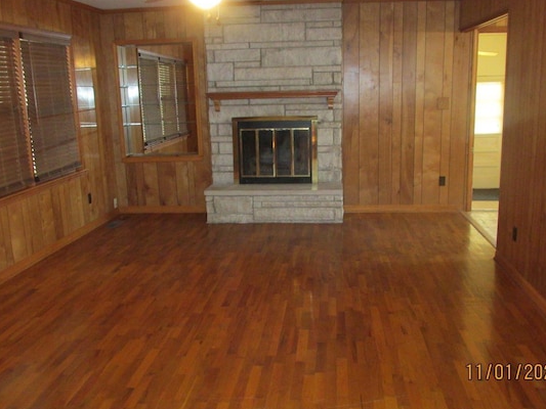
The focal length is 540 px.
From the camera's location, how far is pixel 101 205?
6.16m

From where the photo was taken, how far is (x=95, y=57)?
6.04 meters

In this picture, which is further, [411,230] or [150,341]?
[411,230]

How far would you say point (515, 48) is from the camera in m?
3.97

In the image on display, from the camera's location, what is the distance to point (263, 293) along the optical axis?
393 cm

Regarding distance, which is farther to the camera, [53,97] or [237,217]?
[237,217]

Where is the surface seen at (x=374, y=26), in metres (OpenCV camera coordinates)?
(1.11, -1.95, 5.87)

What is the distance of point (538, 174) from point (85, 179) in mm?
4344

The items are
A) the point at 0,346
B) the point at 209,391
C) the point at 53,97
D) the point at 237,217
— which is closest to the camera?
the point at 209,391

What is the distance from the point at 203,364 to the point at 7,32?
10.4 ft

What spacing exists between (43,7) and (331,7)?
2.86m

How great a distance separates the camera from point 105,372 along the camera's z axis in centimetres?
291

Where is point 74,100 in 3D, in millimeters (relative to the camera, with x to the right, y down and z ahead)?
(-2013, -1054, 5488)

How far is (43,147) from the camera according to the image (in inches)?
193

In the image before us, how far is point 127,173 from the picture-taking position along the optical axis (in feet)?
21.3

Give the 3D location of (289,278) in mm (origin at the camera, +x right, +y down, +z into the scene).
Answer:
(128, 577, 4224)

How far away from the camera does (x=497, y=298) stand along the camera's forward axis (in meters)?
3.72

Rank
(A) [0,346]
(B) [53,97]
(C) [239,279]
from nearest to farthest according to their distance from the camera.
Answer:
1. (A) [0,346]
2. (C) [239,279]
3. (B) [53,97]

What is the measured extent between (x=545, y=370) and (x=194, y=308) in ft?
7.06

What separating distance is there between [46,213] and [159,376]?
2.72 metres

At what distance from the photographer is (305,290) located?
13.0 ft

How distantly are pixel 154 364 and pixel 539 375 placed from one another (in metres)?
2.01
